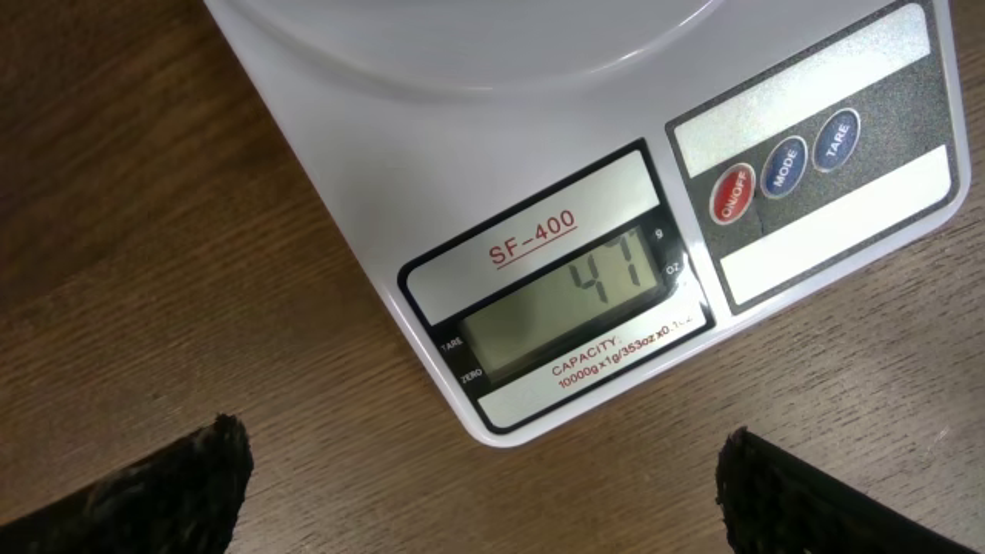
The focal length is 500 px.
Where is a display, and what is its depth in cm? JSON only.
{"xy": [607, 277], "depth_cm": 12.8}
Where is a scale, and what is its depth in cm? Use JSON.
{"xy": [610, 171], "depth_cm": 12.0}
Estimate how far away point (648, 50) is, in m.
0.10
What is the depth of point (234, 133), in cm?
13.3
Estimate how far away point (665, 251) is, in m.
0.13
